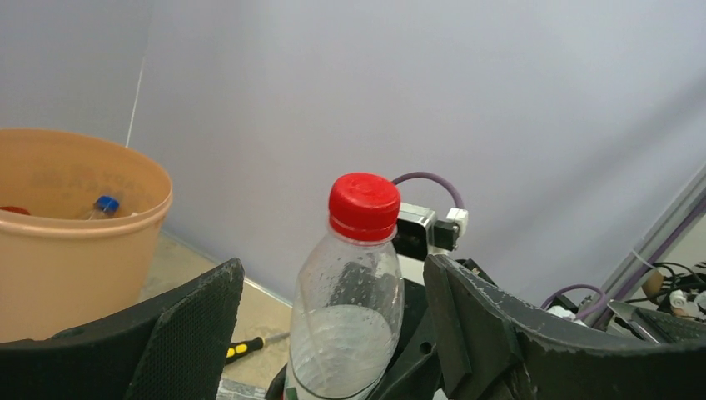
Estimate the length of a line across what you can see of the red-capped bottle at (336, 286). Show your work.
Actual size ≈ 5.5 cm
Endpoints: (296, 283), (403, 293)
Size in the image = √((403 - 296)² + (293 - 283)²) = 107 px
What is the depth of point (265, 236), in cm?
80.0
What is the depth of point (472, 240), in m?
0.688
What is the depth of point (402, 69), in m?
0.630
